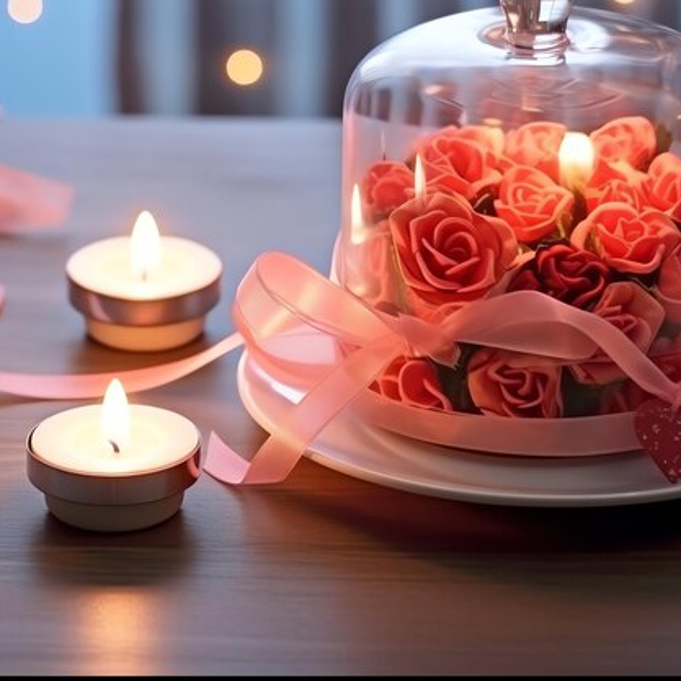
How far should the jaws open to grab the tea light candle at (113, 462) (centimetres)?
Close to 3.9 cm.
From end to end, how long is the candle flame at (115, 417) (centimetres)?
I'd put the candle flame at (115, 417) at 1.7 cm.
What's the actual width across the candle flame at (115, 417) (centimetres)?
Maybe 0.7 cm.
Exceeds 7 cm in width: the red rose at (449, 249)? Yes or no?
No
